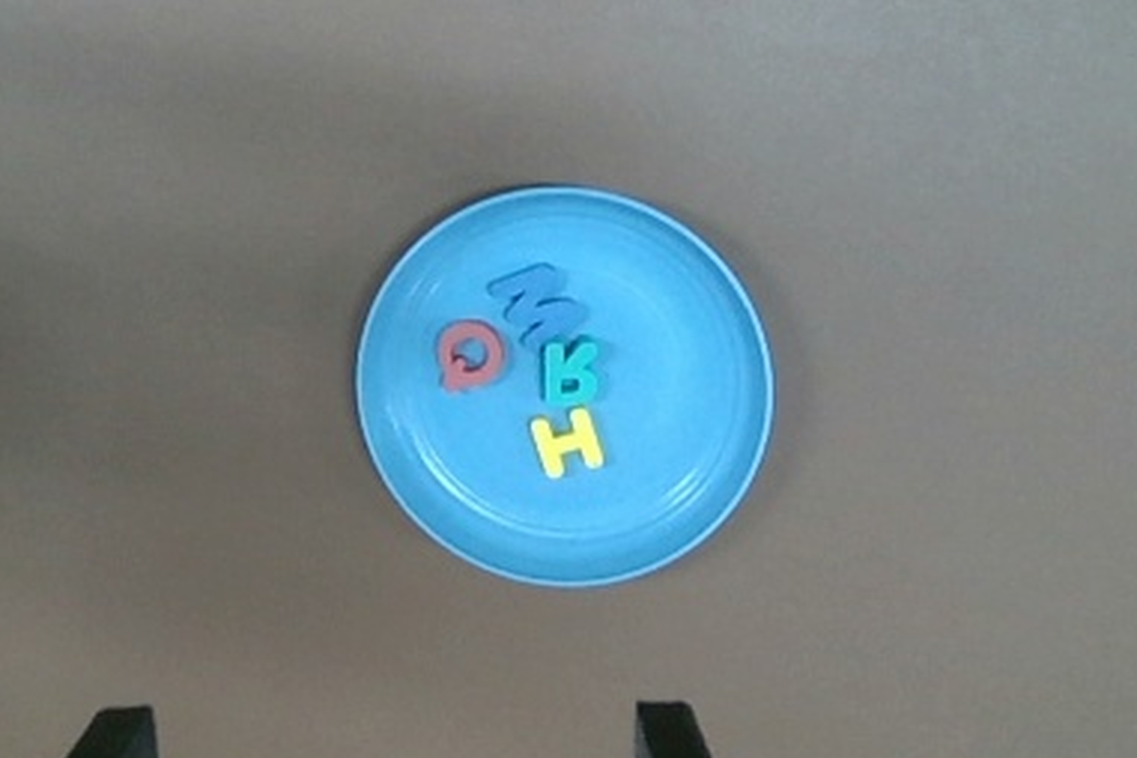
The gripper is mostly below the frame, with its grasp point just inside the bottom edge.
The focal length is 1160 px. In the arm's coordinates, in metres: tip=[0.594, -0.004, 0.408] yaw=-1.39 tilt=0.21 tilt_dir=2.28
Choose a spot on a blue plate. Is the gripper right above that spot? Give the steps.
Blue plate: pixel (705, 470)
Where the gripper would land: (594, 264)
Error right in the image ≈ 0.055 m
Error up in the image ≈ -0.099 m
Image right, in the arm's axes = (cos(yaw), sin(yaw)) = (cos(-1.39), sin(-1.39)) = (0.180, -0.984)
Image up, in the arm's axes = (-sin(yaw), cos(yaw)) = (0.984, 0.180)
Move = error right × image right + error up × image up = 0.055 × (0.180, -0.984) + (-0.099) × (0.984, 0.180) = (-0.088, -0.072) m
Target = tip + move = (0.594, -0.004) + (-0.088, -0.072) = (0.506, -0.076) m
Distance to move = √((-0.088)² + (-0.072)²) = 0.114 m
Lined up (within 0.02 m)? 0.114 ≥ 0.02, so no
